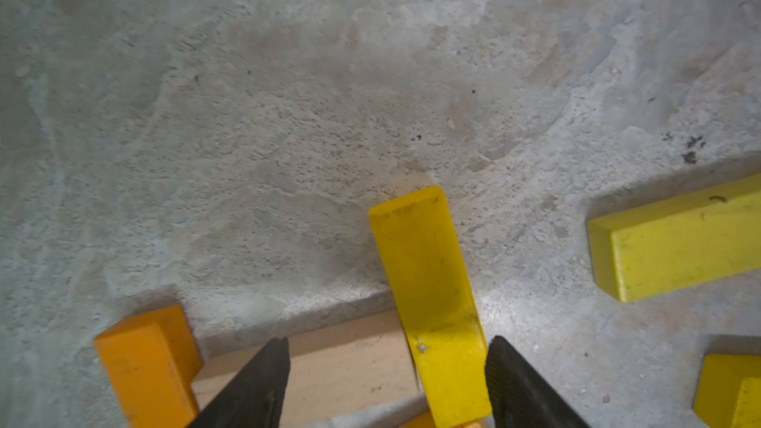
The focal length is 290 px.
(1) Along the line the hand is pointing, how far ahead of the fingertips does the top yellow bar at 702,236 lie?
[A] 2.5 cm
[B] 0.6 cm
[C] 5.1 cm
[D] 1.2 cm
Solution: [A]
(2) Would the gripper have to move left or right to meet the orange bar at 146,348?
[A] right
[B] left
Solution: [B]
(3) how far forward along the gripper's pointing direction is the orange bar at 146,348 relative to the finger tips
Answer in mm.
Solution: 10 mm
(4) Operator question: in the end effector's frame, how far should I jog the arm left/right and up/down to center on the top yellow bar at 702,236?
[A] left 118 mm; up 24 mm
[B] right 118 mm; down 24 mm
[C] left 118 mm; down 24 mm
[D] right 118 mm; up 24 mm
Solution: [D]
